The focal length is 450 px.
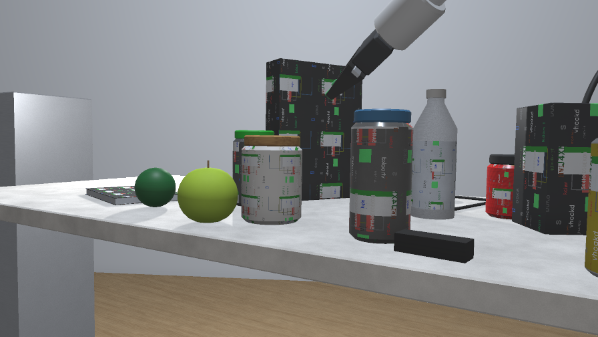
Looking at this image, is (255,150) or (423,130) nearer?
(255,150)

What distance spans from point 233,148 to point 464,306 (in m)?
0.502

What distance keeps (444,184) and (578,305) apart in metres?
0.343

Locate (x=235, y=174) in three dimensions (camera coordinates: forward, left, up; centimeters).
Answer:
(79.3, 11.2, -1.0)

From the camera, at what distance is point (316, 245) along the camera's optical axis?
50.2cm

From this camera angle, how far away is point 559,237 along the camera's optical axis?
0.567 metres

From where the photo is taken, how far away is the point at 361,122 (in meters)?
0.522

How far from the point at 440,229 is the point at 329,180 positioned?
333 millimetres

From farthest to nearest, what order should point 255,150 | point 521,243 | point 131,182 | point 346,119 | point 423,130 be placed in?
point 131,182 → point 346,119 → point 423,130 → point 255,150 → point 521,243

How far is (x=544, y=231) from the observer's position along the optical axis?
58.5 centimetres

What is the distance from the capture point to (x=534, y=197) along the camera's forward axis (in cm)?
61.2

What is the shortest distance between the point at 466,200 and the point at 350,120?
0.290 m

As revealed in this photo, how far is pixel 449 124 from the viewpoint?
0.685 m

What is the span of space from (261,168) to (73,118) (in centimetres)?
167.0

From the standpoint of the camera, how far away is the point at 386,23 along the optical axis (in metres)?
0.609

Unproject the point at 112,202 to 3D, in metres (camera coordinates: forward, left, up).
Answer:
(0.798, 0.328, -0.060)

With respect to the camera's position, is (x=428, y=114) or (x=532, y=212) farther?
(x=428, y=114)

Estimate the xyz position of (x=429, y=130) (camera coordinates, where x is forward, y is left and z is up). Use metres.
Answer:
(0.684, -0.197, 0.057)

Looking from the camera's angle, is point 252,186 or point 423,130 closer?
point 252,186

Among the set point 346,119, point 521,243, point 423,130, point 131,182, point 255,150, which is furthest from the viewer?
point 131,182

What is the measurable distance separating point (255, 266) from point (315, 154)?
412 millimetres

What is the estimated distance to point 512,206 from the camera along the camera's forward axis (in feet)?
2.268

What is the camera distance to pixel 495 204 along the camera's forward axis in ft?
2.316
